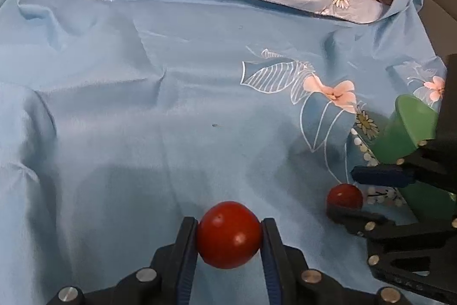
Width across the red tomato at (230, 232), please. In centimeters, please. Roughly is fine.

around 3 cm

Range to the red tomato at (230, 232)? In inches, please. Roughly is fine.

around 4 in

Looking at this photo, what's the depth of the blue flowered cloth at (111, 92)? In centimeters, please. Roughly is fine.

around 19 cm

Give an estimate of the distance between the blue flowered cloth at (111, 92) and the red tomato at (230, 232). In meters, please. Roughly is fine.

around 0.15 m

